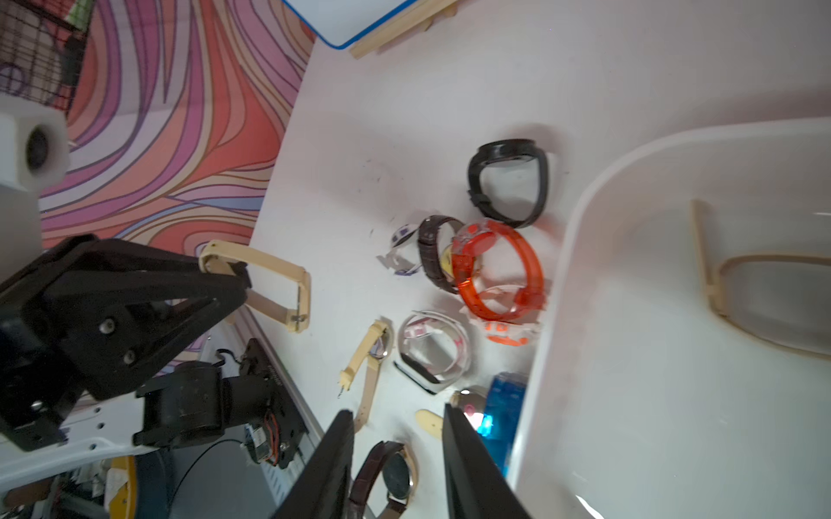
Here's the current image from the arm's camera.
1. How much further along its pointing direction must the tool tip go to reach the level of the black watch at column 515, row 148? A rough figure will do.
0.17 m from the fingertips.
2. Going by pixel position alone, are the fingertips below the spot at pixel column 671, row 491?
No.
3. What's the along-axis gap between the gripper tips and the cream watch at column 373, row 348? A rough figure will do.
Still 0.19 m.
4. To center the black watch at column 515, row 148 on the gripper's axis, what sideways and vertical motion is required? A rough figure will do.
Move 0.08 m right and 0.06 m up.
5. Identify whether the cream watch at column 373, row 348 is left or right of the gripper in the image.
That's left.
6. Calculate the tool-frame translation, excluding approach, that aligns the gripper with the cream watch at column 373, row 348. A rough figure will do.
You'd move 0.03 m left and 0.14 m down.
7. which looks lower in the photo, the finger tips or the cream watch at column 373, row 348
The finger tips are lower in the photo.
